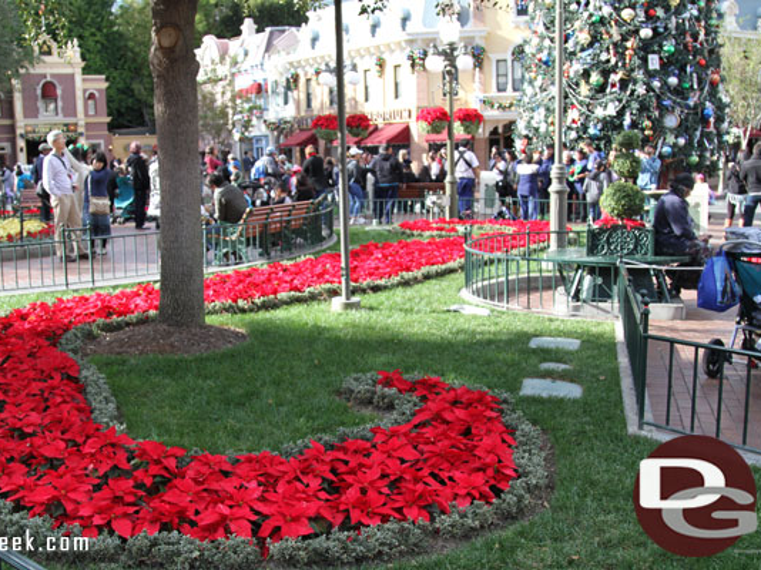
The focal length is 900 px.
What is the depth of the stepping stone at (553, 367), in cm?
742.6
